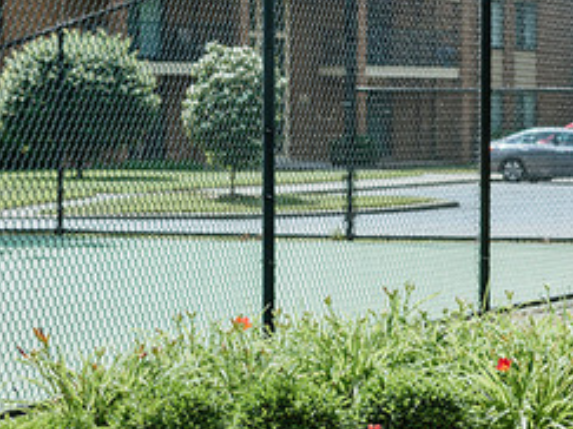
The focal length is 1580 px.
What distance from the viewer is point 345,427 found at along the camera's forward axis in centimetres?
690

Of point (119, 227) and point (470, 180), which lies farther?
point (470, 180)

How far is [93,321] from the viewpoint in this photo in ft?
31.7

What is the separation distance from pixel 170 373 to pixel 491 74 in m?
4.60

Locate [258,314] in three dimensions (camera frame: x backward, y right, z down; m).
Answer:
(-8.46, -0.15, 0.53)

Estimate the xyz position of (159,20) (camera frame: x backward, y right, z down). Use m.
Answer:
(-7.66, -0.62, -0.95)

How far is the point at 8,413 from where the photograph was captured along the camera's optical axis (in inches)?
259

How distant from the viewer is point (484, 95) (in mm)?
10217

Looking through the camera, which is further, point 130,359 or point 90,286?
point 90,286

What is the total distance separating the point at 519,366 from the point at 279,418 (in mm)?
1328

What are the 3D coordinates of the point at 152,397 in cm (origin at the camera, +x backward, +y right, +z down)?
(-645, -54, 74)

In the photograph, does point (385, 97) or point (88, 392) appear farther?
point (385, 97)

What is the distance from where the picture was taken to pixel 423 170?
35.3 feet

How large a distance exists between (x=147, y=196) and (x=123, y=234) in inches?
24.6

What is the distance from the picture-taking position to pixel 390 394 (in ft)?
22.8

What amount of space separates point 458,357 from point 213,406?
170cm

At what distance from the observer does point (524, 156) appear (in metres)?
13.3

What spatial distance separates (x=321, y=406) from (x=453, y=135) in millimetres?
4392

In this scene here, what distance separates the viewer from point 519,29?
12.0 m

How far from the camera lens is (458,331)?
26.2 ft

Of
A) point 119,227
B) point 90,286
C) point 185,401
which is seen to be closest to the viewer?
point 185,401

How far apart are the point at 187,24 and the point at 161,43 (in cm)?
36

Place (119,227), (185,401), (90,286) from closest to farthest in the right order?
(185,401), (119,227), (90,286)
